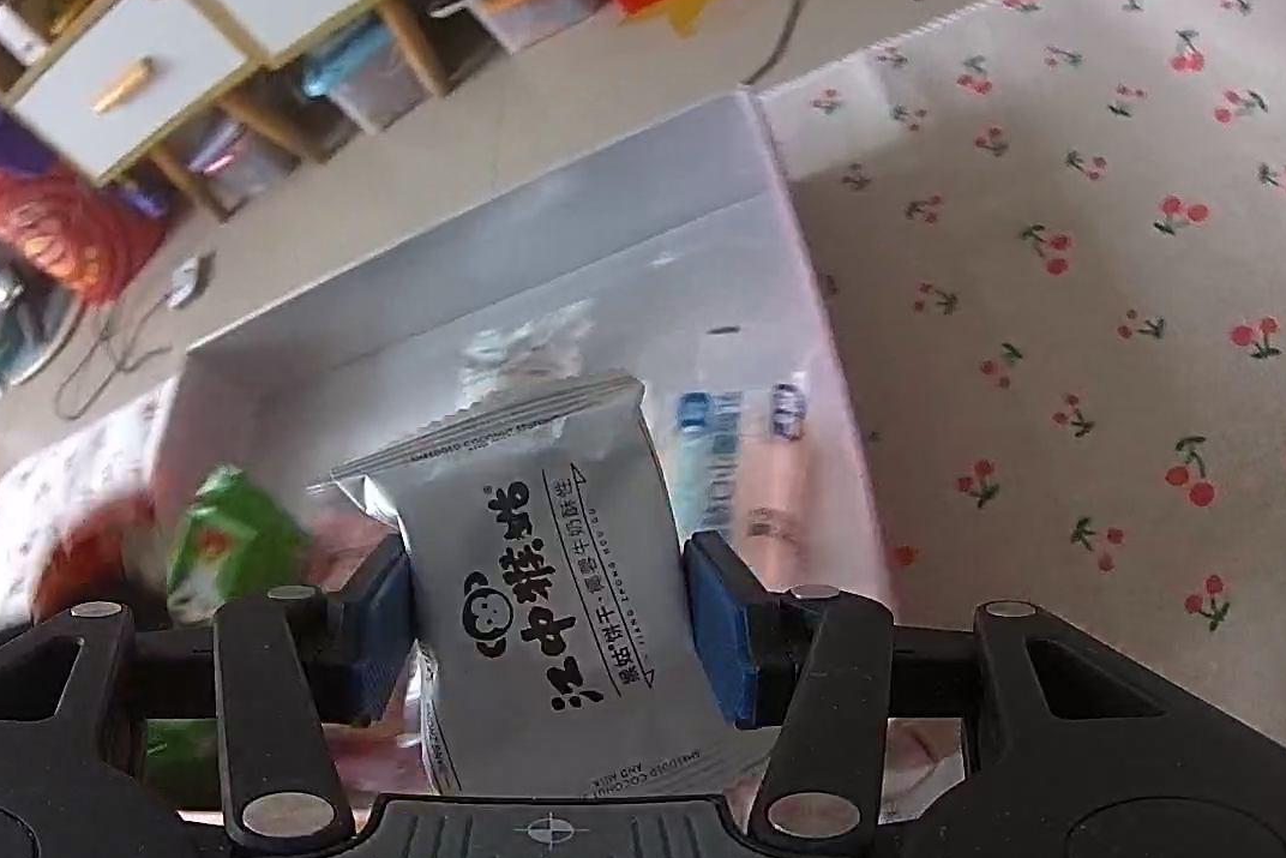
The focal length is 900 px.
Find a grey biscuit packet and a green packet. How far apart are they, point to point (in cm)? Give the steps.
Grey biscuit packet: pixel (551, 589), depth ≈ 12.3 cm
Green packet: pixel (226, 543), depth ≈ 25.8 cm
Difference in the image plane ≈ 10.4 cm
Depth difference = 25.8 - 12.3 = 13.5 cm
Straight-line distance = √(difference in the image plane² + depth difference²) = √(10.4² + 13.5²) = 17.0 cm
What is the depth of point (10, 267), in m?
1.55
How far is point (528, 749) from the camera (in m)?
0.12
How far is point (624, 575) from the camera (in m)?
0.12
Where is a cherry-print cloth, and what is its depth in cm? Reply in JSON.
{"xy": [1211, 291], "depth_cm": 18.7}
